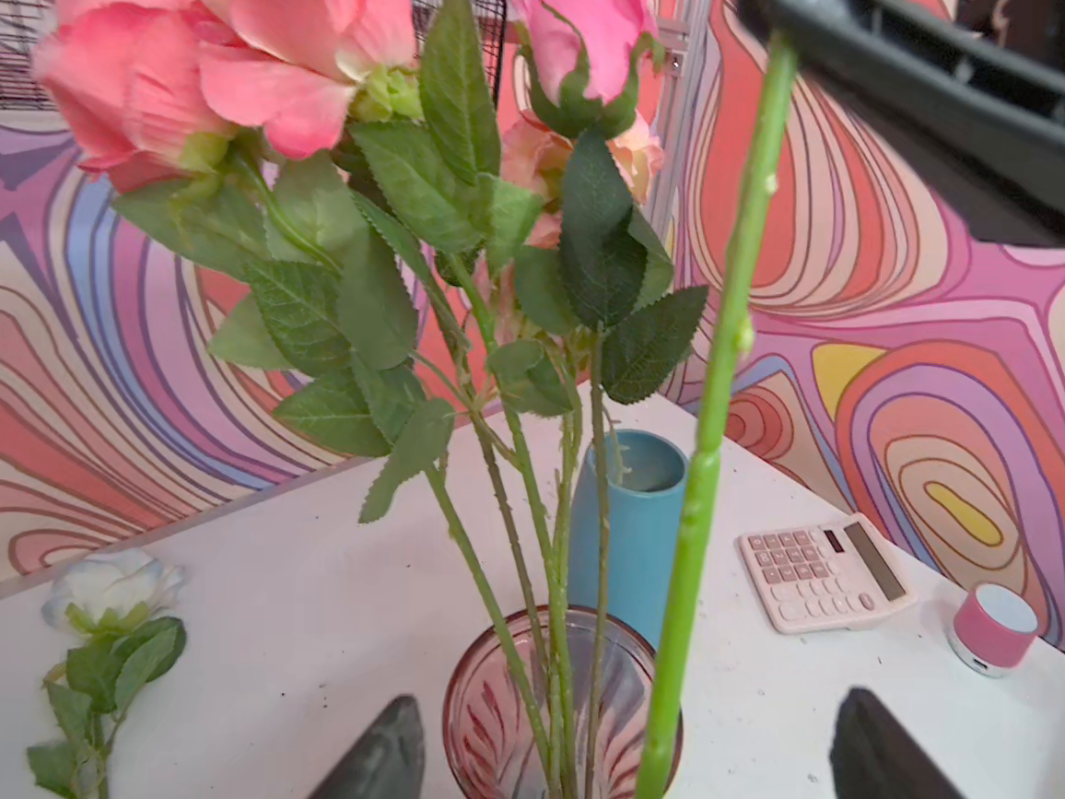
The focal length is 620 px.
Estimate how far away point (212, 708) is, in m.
0.443
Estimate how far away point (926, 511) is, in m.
0.751
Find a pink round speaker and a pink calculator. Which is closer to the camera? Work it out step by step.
Pink round speaker: pixel (992, 628), depth ≈ 56.6 cm
Pink calculator: pixel (827, 569), depth ≈ 63.5 cm
Depths: 56.6 < 63.5
Answer: pink round speaker
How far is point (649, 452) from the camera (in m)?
0.438
